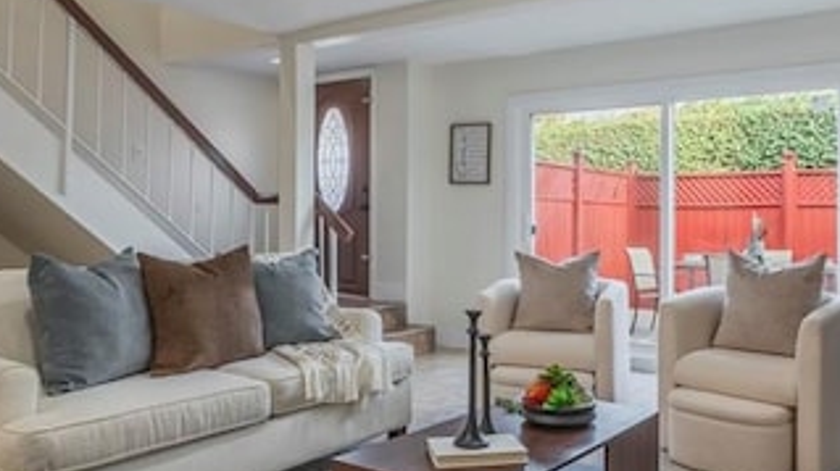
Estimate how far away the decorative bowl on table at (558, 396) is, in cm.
242.8
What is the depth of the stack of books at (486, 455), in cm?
208.0
